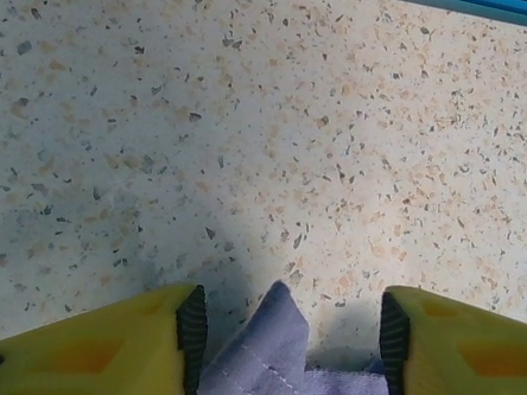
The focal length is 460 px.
From this vantage point, how far off is the purple fabric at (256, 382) (mm)? Roughly is fine. -> 97 mm
Which way, and how far, should the hand shift sideways to be centered on the purple fabric (mm)? Roughly is fine. -> 7 mm to the left
